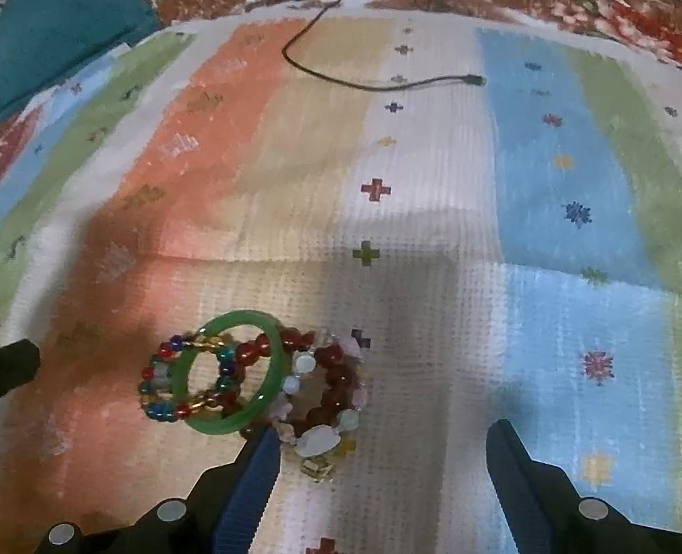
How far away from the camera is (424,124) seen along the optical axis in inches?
12.44

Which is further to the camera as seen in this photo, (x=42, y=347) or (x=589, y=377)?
(x=42, y=347)

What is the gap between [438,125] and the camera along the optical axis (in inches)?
12.37

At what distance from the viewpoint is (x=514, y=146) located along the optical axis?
0.29 meters

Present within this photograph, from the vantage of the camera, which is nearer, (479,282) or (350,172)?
(479,282)

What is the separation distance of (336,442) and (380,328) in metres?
0.07

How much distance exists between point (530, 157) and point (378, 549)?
0.29m

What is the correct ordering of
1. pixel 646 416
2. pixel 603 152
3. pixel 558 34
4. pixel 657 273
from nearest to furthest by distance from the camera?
pixel 646 416 → pixel 657 273 → pixel 603 152 → pixel 558 34

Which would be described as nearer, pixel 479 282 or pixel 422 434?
pixel 422 434

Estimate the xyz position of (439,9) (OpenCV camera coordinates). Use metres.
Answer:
(0.123, -0.385, 0.477)

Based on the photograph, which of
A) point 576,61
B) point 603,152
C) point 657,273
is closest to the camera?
point 657,273

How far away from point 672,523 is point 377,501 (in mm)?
167

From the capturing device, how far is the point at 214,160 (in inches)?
12.58

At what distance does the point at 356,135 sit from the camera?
12.38 inches

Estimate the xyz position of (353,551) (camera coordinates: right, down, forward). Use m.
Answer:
(0.003, 0.126, 0.158)

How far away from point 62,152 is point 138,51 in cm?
22.8

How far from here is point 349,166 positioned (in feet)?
0.96

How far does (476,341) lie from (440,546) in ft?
0.35

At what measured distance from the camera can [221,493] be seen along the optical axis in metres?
0.08

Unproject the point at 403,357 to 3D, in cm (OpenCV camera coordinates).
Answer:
(3.3, 4.2, 20.9)

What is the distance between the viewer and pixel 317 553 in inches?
6.28

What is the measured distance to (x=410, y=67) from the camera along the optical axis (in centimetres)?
37.2

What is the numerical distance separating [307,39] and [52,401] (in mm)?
444
